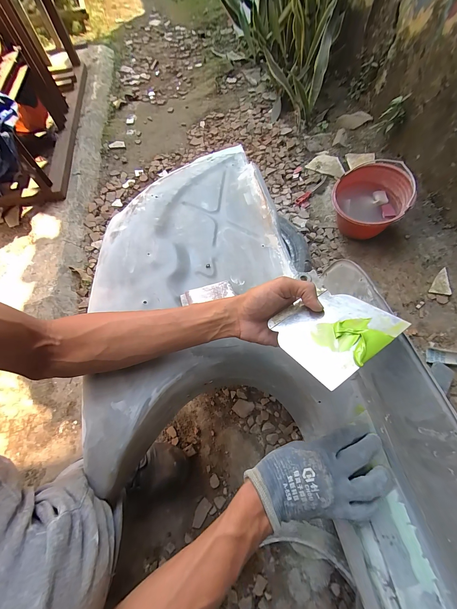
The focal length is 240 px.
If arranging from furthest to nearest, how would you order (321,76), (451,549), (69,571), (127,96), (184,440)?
1. (127,96)
2. (321,76)
3. (184,440)
4. (451,549)
5. (69,571)

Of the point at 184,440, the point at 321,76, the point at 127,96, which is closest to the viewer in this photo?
the point at 184,440

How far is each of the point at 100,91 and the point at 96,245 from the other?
110.6 centimetres

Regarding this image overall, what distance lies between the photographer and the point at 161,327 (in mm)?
334

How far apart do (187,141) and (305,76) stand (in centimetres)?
65.4

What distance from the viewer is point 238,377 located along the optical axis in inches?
18.35

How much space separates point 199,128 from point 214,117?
0.125 metres

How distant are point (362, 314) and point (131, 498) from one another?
65.5 cm

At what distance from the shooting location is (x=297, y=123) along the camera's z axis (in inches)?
47.63

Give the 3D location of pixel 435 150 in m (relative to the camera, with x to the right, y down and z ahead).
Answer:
(0.724, -0.540, 0.847)

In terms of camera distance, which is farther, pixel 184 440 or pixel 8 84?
pixel 8 84

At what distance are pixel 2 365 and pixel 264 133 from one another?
54.46 inches

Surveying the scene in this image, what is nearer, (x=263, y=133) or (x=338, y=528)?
(x=338, y=528)

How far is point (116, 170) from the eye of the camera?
1.164m

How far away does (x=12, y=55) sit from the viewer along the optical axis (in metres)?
0.882

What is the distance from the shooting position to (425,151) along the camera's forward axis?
87.6 centimetres

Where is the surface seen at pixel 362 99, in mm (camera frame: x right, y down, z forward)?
(607, -927, 1097)

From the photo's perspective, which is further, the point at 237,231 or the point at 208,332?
the point at 237,231

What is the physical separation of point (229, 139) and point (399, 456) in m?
1.400

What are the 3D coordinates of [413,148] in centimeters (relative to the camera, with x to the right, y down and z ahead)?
(69.9, -58.8, 91.4)

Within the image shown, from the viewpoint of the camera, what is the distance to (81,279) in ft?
2.909

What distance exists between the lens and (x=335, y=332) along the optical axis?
0.909 ft

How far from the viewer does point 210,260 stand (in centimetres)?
48.6
